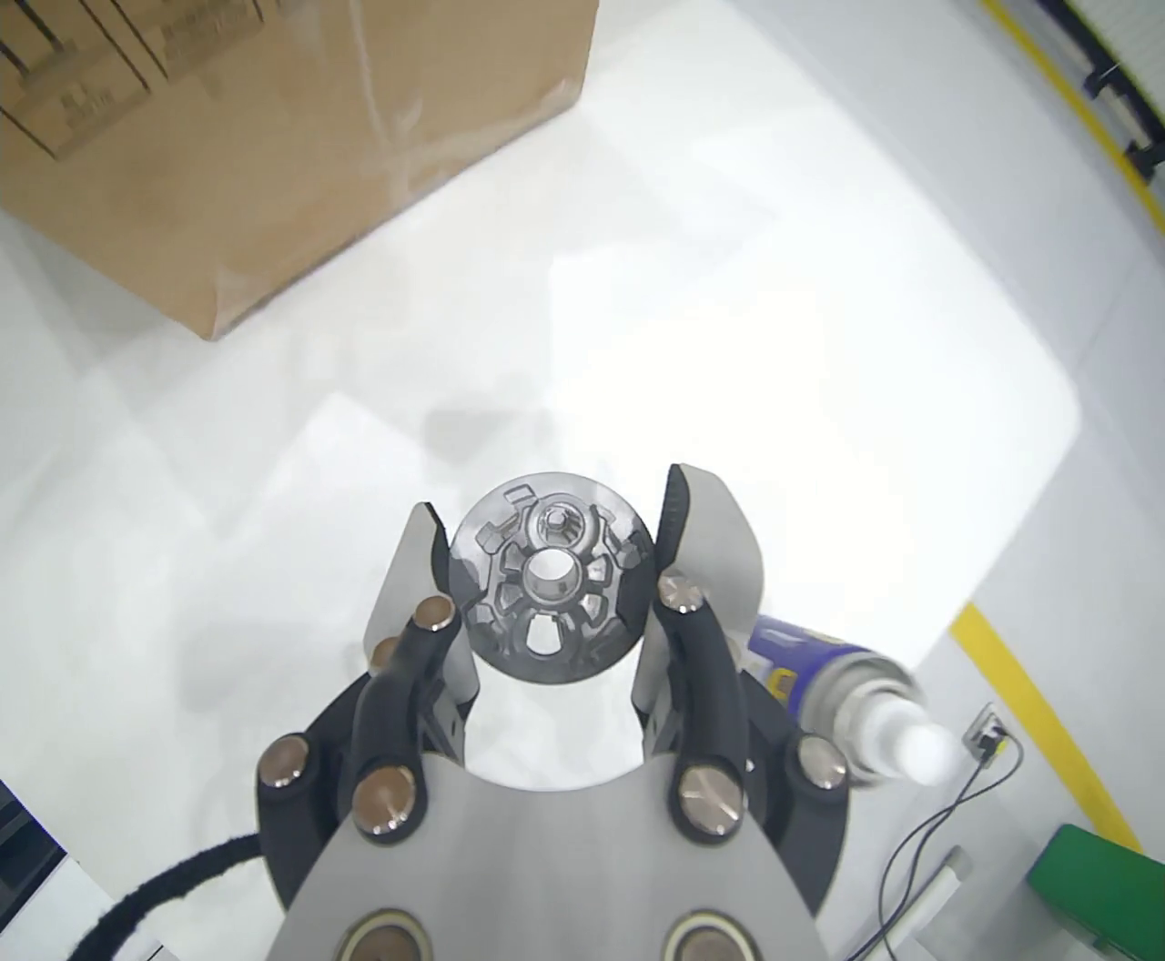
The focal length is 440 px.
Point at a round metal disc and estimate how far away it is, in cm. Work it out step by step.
Location: (552, 561)
Opposite edges: (552, 473), (552, 683)
Size in pixels = 683 - 473 = 210 px
Real size ≈ 4.9 cm
Depth = focal length × real size / size in pixels = 440 × 4.9 / 210 = 10.3 cm
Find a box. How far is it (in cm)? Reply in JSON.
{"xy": [200, 148], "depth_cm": 12.8}
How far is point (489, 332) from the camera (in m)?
0.219
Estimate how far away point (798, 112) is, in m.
0.243
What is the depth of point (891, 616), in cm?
23.0
